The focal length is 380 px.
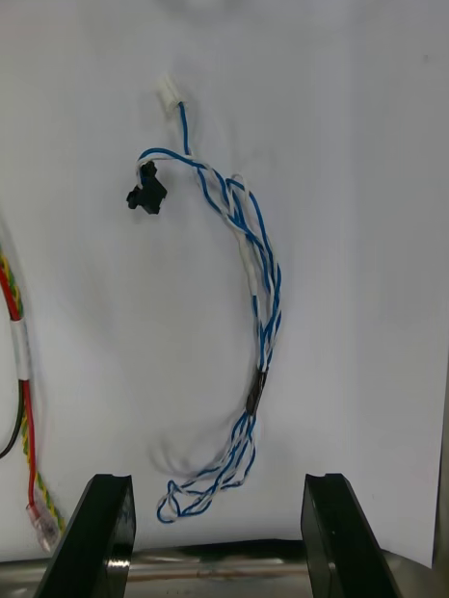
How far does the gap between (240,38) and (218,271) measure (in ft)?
0.21

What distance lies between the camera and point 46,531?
0.17 metres

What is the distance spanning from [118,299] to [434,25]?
4.69 inches

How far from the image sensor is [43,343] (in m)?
0.14

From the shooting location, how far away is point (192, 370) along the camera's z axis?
138 millimetres

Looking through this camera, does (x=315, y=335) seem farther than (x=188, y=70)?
Yes

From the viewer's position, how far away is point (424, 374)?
0.14m

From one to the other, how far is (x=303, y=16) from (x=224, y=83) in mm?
26

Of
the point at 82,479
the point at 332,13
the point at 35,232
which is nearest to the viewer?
the point at 332,13

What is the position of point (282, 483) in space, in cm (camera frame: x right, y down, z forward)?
(2.4, 7.7, 15.7)

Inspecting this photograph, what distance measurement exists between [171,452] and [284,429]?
1.83 inches

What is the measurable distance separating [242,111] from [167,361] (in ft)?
0.28

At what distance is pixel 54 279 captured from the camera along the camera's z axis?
126 mm

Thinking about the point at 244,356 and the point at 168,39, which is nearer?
the point at 168,39

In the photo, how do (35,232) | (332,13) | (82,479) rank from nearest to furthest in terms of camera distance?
(332,13)
(35,232)
(82,479)

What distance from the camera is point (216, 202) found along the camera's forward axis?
0.383 feet

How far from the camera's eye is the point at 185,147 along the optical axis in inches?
4.36

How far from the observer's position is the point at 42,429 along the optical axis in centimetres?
14.9

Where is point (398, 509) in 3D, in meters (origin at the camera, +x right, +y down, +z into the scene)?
(0.074, 0.090, 0.162)

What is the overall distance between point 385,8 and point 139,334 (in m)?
0.12

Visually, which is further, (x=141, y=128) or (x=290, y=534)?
(x=290, y=534)

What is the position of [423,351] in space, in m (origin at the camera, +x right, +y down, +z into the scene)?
(0.070, 0.019, 0.135)

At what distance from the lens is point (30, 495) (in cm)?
15.9
